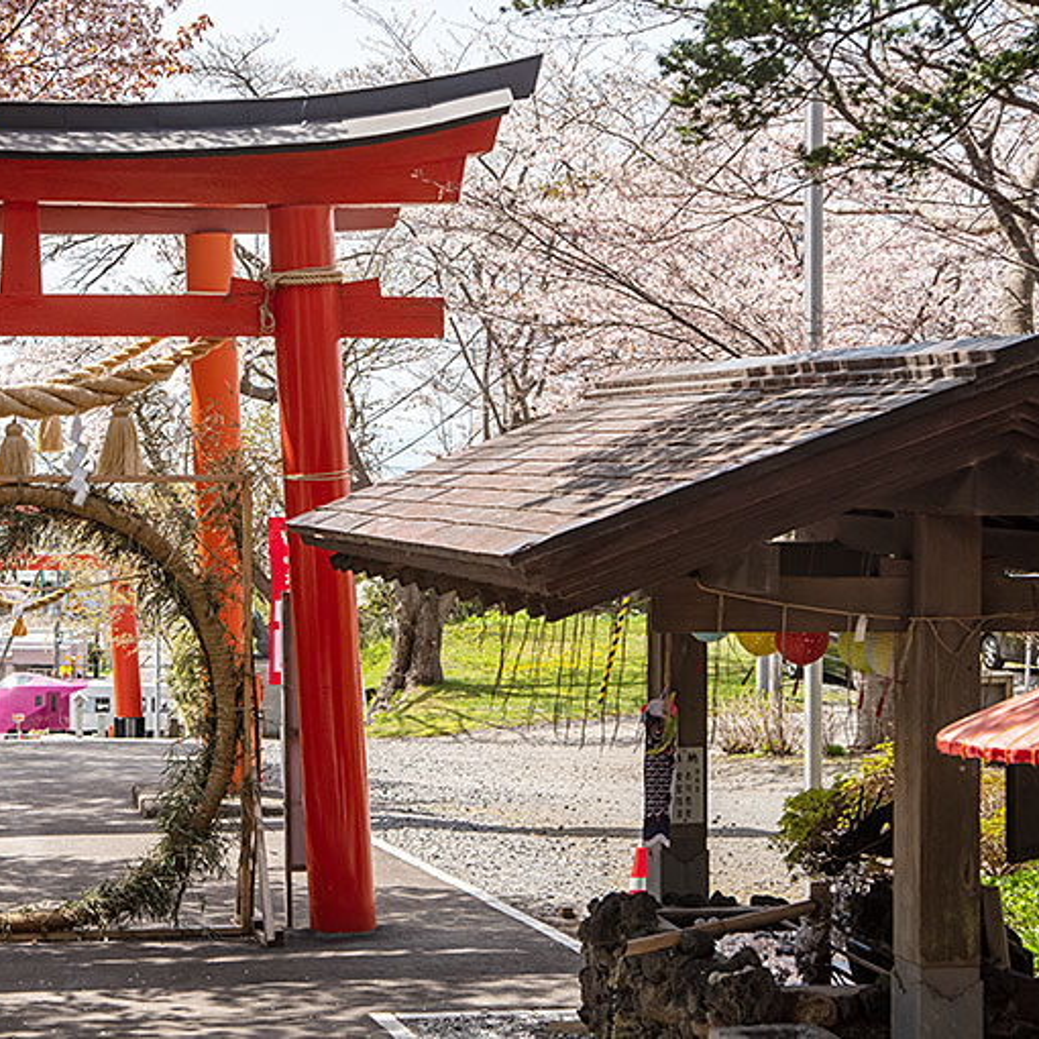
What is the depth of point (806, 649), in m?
8.68
